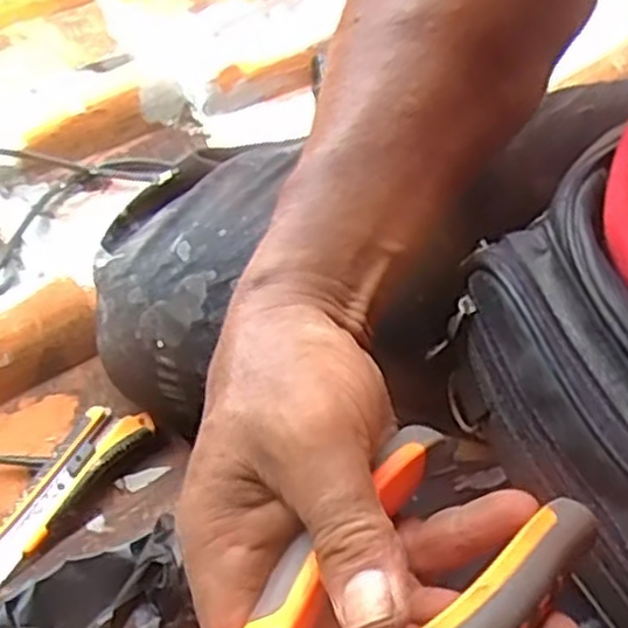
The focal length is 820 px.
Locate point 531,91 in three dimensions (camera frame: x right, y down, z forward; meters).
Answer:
(0.091, -0.093, 0.383)

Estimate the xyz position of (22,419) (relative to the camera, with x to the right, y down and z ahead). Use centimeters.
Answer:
(-19.6, 7.1, 52.9)

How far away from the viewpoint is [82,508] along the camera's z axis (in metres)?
0.500

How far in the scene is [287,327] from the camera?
0.936 feet

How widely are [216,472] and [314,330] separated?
0.198 feet

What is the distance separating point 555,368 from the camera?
1.036 ft

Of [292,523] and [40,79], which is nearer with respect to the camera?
[292,523]

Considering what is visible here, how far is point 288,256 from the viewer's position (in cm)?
30.9

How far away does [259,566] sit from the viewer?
0.828 ft

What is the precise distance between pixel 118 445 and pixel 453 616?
12.75 inches

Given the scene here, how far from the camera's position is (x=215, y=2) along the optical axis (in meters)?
0.897

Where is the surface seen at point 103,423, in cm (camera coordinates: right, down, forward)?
(-14.0, 7.2, 52.6)

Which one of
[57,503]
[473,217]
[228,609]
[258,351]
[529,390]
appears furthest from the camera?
[57,503]

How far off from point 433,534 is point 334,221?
0.122 meters

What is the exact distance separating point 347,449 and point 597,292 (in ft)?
0.394

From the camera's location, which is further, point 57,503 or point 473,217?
point 57,503

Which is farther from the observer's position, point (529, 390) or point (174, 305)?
point (174, 305)

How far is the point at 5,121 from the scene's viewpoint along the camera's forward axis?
74.7 centimetres

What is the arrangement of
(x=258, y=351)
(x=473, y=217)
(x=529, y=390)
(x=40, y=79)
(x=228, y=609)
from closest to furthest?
1. (x=228, y=609)
2. (x=258, y=351)
3. (x=529, y=390)
4. (x=473, y=217)
5. (x=40, y=79)

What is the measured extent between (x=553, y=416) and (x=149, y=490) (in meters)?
0.266

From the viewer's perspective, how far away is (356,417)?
0.854ft

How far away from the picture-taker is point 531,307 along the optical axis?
32.8cm

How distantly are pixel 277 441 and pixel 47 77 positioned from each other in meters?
0.607
